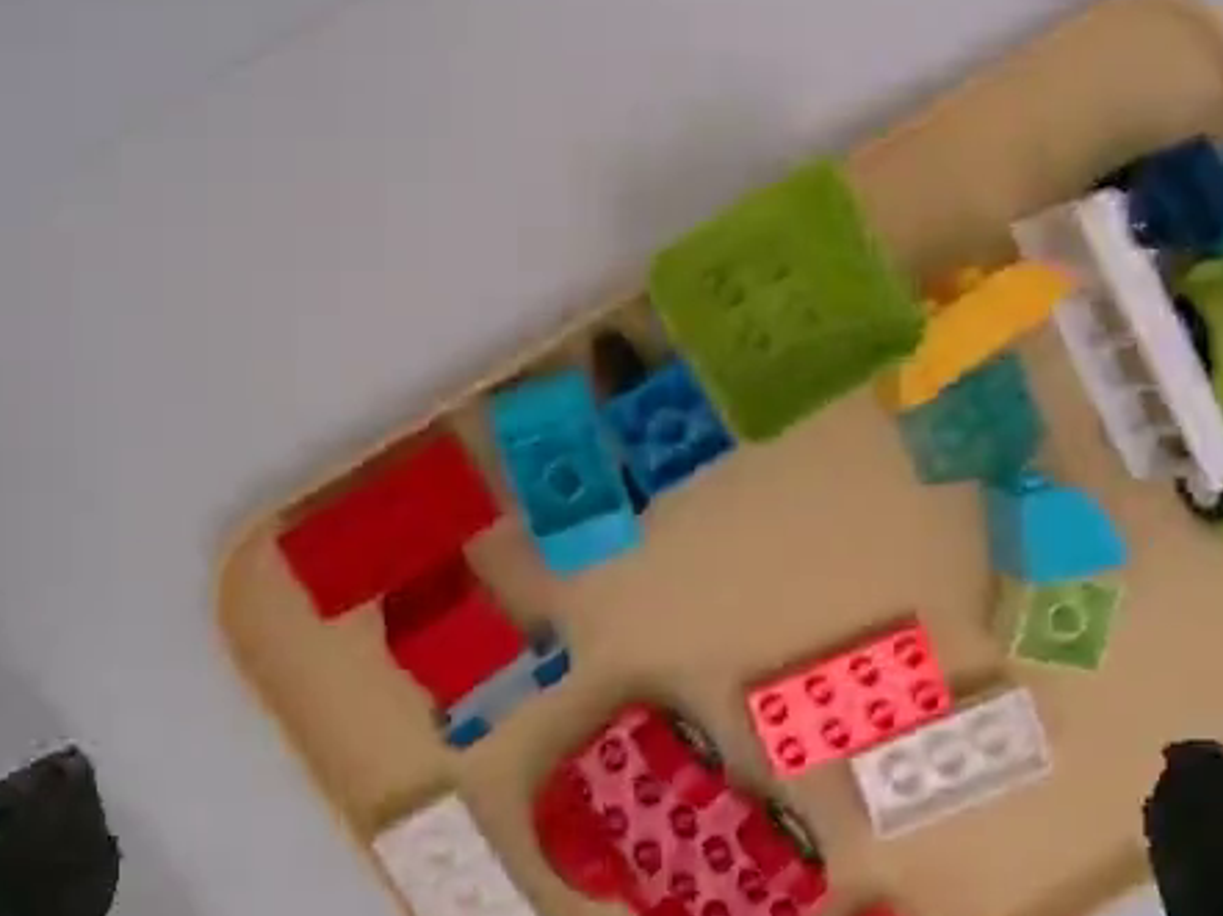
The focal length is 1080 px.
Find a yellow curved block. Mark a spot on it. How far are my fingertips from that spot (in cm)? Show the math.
Where the fingertips would meet: pixel (635, 806), depth ~ 9.5 cm
Yellow curved block: pixel (997, 308), depth ~ 33.4 cm
Ahead = object depth - fingertip depth = 33.4 - 9.5 = 23.9 cm
Right of the fingertips ~ 11.3 cm
Down from the fingertips ~ -6.7 cm
Distance = sqrt(ahead**2 + right**2 + down**2) = sqrt(23.9**2 + 11.3**2 + (-6.7)**2) = 27.3 cm
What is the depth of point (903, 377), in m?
0.333
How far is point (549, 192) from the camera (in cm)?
35.5
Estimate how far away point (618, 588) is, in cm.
36.5
